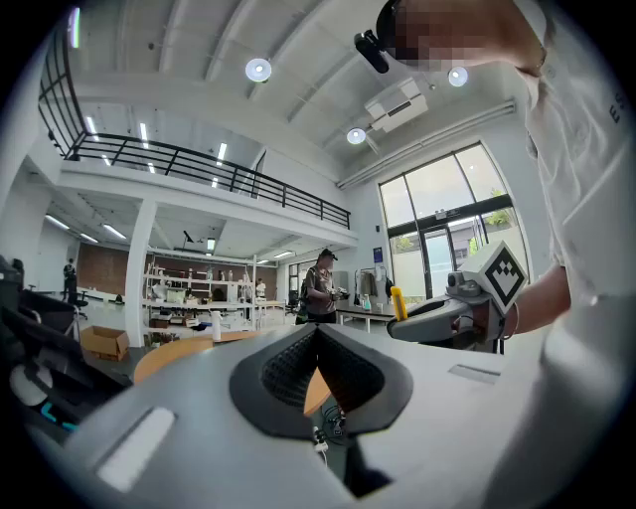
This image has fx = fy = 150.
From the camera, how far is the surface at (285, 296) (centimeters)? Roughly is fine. 645 cm
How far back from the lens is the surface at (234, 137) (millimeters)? 3707 mm
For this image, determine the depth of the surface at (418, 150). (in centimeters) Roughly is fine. 341 cm
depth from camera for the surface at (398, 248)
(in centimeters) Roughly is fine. 414 cm
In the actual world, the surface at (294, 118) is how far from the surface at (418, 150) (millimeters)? 3805 mm
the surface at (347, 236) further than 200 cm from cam yes
